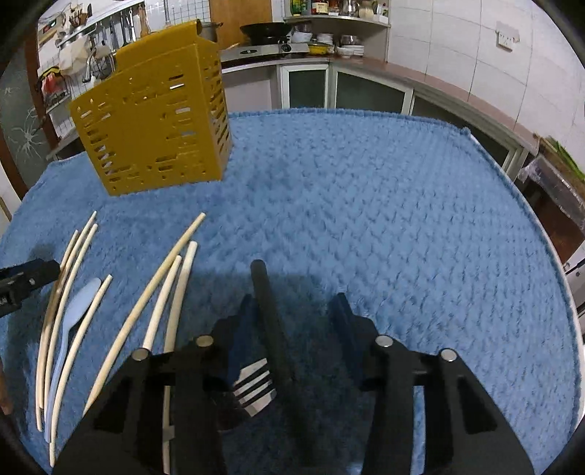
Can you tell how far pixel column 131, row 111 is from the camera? 13 cm.
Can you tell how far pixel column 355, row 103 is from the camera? 101 cm.
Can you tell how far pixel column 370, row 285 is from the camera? 13 cm.
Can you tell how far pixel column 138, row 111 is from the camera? 13 cm.
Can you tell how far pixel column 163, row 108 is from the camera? 14 cm.
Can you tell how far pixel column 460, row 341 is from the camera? 10 cm.
